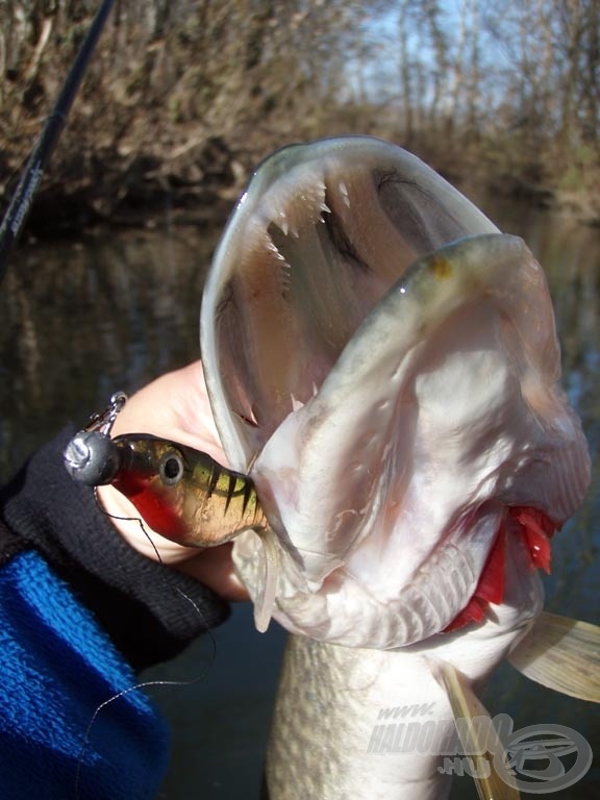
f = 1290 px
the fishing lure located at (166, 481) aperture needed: 3 centimeters.
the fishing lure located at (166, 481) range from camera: 43 centimeters.
